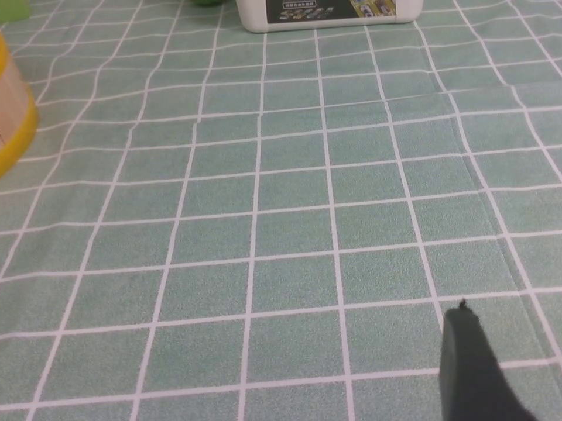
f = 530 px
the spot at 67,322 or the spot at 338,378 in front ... spot at 338,378
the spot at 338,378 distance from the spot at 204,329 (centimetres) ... 8
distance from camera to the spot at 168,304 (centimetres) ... 30
